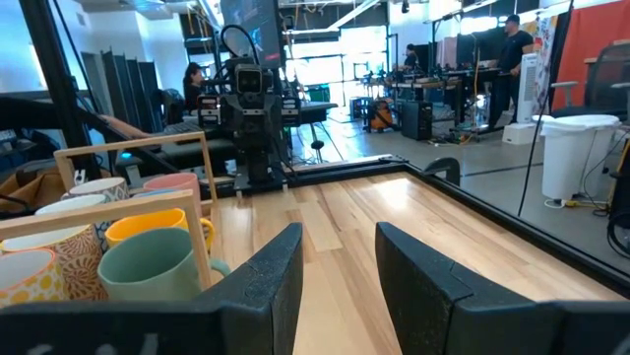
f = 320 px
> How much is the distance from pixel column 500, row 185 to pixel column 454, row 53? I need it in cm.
Just about 264.4 centimeters.
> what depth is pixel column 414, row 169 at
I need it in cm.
I'd estimate 78.3 centimeters.
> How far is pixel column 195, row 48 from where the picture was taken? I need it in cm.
Estimated at 475.6 centimeters.
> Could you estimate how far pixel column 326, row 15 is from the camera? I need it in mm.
I'd say 5051 millimeters.
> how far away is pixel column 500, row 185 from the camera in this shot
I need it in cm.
Roughly 299.4 centimeters from the viewpoint.
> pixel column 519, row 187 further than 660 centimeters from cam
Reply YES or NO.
NO
